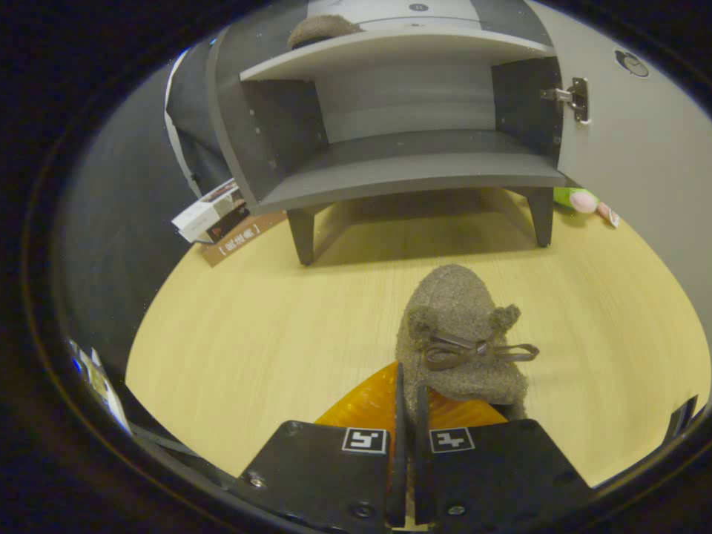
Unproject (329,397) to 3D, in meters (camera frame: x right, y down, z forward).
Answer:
(-0.030, 0.135, 0.193)

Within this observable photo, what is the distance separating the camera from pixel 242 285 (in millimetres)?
361

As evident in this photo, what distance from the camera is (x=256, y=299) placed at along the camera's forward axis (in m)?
0.326

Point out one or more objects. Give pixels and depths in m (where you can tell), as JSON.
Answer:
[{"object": "fuzzy brown slipper", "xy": [460, 334]}, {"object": "wooden floor", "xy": [257, 327], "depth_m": 0.285}, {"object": "brown card", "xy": [238, 240], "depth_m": 0.444}, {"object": "hinge", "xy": [575, 97]}, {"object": "grey shoe cabinet", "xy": [399, 171], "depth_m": 0.225}]

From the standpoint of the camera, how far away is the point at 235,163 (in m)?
0.207

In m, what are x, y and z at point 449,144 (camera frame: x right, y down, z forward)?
(0.118, -0.197, 0.279)

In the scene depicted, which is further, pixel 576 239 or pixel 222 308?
pixel 222 308

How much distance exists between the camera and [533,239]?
265 millimetres

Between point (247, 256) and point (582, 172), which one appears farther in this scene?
point (247, 256)

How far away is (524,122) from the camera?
22.8 cm

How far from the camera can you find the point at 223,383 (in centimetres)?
23.1

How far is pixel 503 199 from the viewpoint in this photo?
35.8cm

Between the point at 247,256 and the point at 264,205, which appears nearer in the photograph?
the point at 264,205

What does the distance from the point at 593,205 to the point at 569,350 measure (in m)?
0.275

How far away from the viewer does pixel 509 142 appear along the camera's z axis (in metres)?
0.262

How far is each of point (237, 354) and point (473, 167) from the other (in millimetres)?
359

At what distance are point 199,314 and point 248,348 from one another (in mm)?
158

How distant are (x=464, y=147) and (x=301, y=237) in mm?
257
